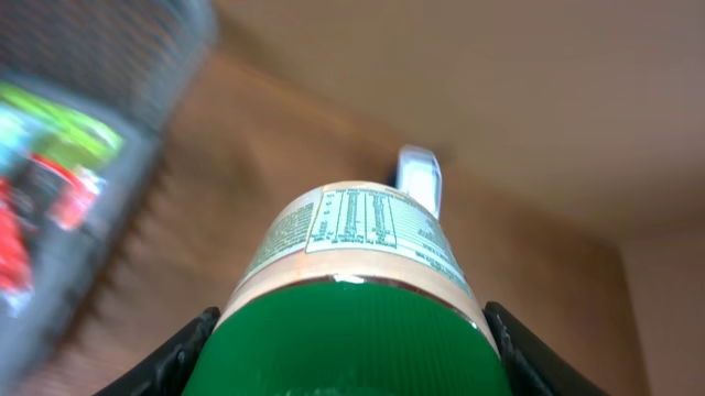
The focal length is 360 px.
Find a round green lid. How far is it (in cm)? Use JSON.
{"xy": [326, 337], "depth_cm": 5.9}
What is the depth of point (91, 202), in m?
0.45
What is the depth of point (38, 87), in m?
0.47
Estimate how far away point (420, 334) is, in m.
0.06
